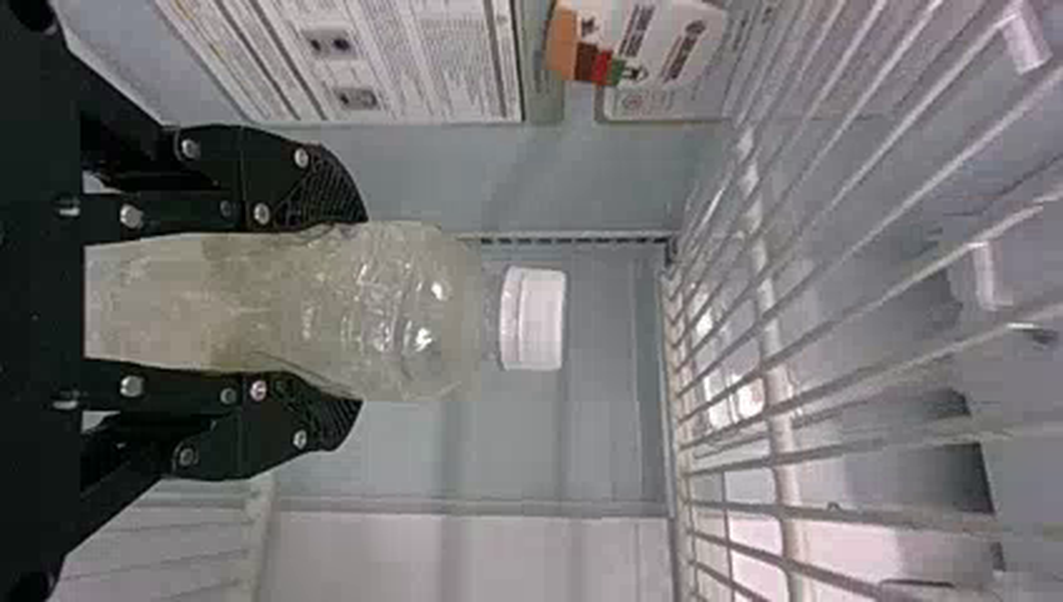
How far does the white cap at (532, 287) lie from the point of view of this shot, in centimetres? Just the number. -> 15.6
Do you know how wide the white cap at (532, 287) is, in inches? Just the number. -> 0.7
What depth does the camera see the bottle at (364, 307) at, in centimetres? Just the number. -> 14.3
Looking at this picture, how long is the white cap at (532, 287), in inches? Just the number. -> 1.2
